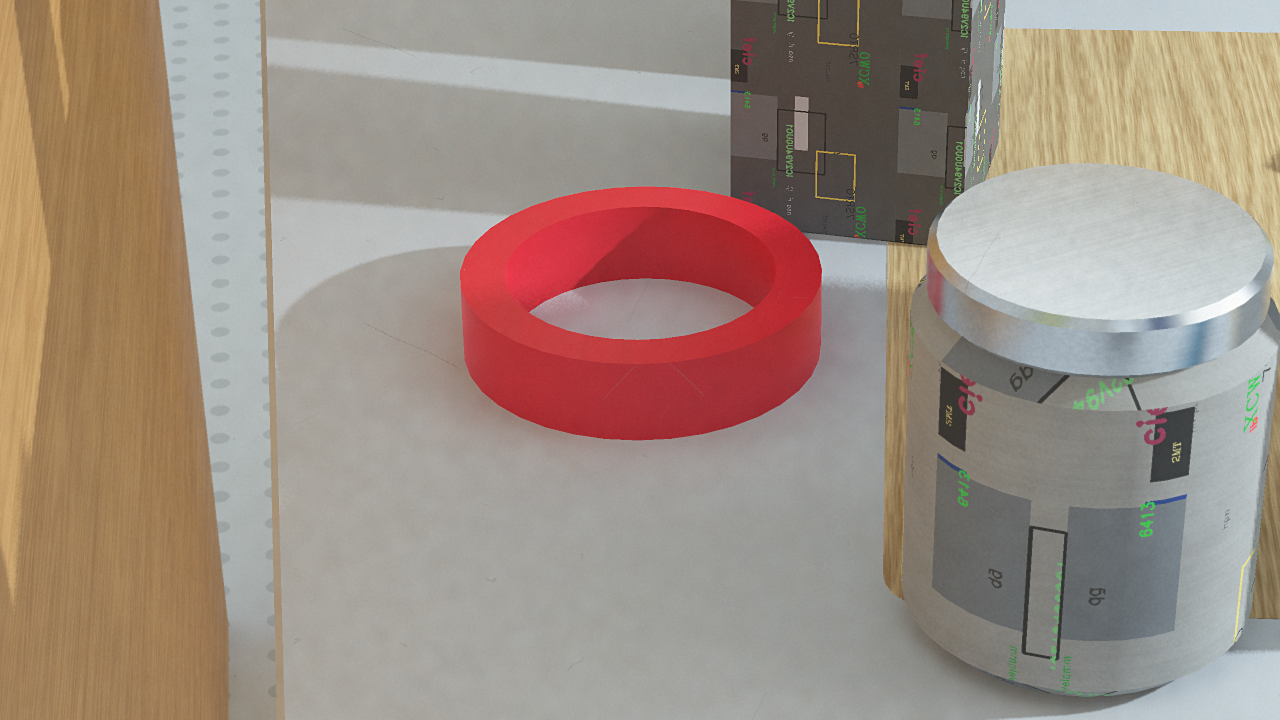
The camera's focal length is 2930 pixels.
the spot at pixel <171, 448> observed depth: 1.451 m
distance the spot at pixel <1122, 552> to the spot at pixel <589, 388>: 0.177 m
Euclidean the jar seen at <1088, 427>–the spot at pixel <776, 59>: 0.245 m
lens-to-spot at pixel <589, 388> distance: 0.784 m
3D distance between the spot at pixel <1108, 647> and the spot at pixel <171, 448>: 0.847 m
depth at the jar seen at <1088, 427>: 0.646 m
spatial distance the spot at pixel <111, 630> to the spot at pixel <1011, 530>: 0.481 m
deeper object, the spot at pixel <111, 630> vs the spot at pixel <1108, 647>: The spot at pixel <111, 630>
